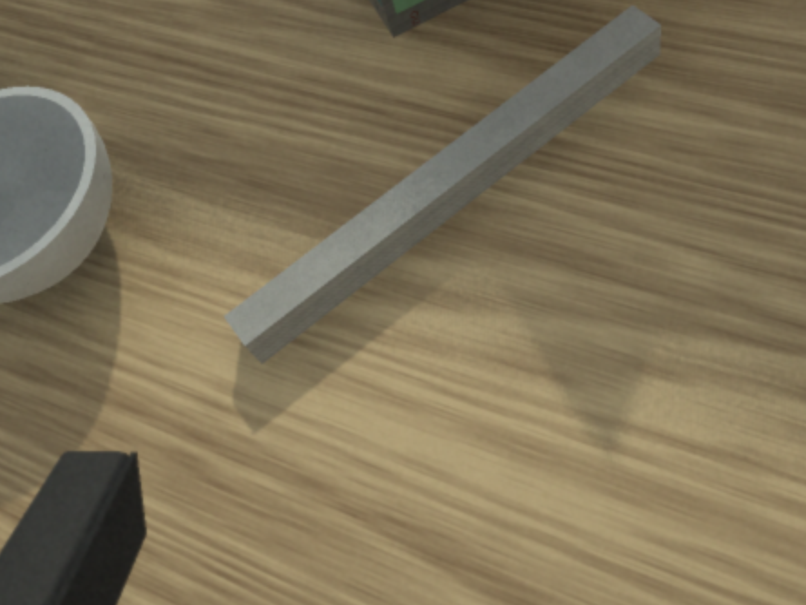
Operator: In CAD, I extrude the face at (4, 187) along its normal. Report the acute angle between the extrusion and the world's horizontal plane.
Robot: 43°
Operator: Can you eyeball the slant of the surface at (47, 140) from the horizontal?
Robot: 61°
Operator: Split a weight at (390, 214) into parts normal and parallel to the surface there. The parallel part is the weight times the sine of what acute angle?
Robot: 0°
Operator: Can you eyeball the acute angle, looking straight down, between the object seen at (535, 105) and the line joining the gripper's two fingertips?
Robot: 38°
